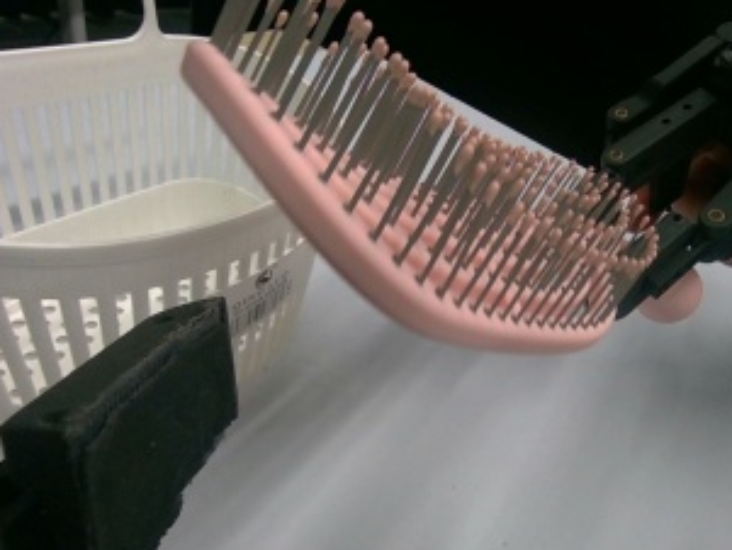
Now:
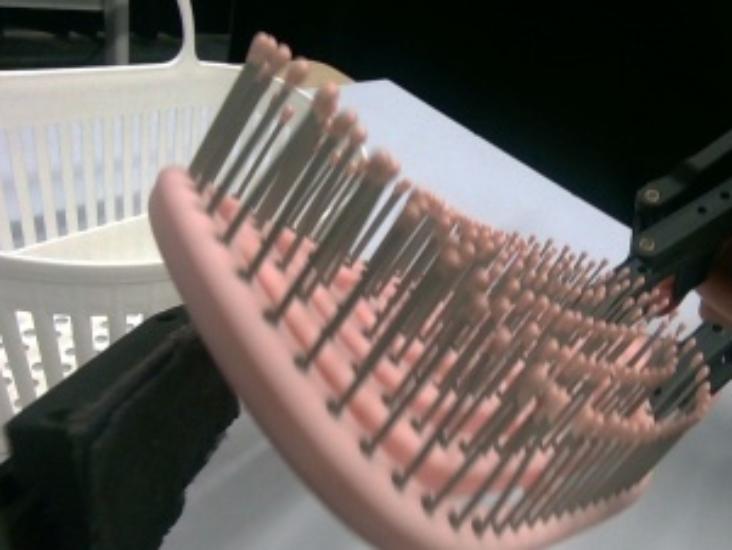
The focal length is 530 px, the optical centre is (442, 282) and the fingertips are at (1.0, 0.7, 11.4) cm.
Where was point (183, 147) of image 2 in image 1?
[155, 126]
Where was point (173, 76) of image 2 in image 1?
[137, 52]
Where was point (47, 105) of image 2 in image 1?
[8, 89]
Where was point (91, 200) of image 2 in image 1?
[66, 186]
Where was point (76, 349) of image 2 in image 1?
[68, 336]
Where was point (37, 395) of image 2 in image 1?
[33, 387]
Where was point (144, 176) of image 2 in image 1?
[118, 158]
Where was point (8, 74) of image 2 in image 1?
out of view
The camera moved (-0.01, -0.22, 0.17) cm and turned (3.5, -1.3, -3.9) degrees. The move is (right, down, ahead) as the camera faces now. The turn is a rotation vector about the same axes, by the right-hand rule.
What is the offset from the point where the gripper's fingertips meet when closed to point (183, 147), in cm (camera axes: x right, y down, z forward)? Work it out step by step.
Same point in image 1: (155, 126)
Lens distortion: small
With the camera's turn undone = (155, 126) rotated by (-3.5, 1.3, 3.9) degrees = (185, 144)
Shift in y = 144 − 147 = -3 px, too small to triangulate
Depth by eye ≈ 24.7 cm
Right of the camera ≈ -12.2 cm
Down from the camera ≈ -6.4 cm
Offset = (right, down, depth) − fingertips = (-12.2, -6.4, 24.7) − (1.0, 0.7, 11.4) = (-13.2, -7.1, 13.3) cm
Would the fingertips close on that exact spot? no
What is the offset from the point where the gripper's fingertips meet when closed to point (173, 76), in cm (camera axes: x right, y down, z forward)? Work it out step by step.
Same point in image 1: (137, 52)
Lens distortion: small
With the camera's turn undone = (137, 52) rotated by (-3.5, 1.3, 3.9) degrees = (175, 73)
Shift in y = 73 − 76 = -3 px, too small to triangulate
Depth by eye ≈ 22.3 cm
Right of the camera ≈ -11.4 cm
Down from the camera ≈ -8.8 cm
Offset = (right, down, depth) − fingertips = (-11.4, -8.8, 22.3) − (1.0, 0.7, 11.4) = (-12.4, -9.5, 10.9) cm
Would the fingertips close on that exact spot? no
